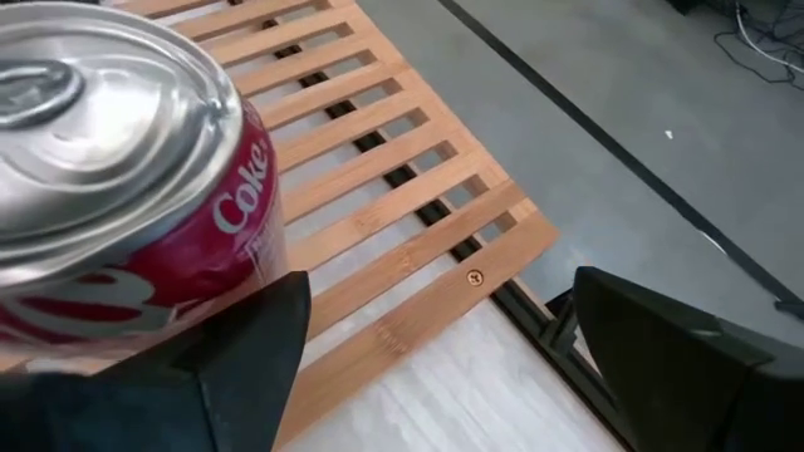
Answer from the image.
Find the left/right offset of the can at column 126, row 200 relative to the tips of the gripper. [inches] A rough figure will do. Left 2 inches.
